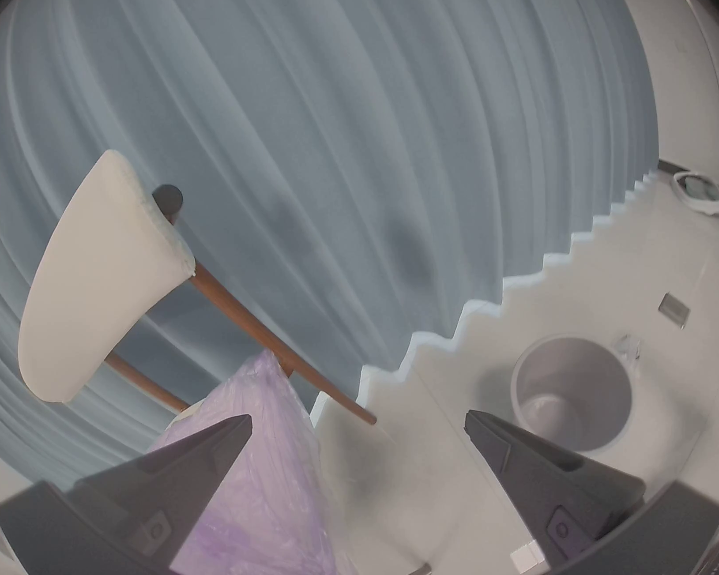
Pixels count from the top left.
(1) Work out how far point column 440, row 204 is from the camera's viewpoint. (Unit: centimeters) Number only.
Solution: 51.4
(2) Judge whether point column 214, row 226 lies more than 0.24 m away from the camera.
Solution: yes
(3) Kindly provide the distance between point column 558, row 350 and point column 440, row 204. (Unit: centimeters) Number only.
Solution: 40.1
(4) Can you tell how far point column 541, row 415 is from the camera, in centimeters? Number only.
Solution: 40.0
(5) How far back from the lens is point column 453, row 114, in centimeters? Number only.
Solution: 40.1
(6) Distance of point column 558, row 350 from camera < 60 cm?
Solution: yes
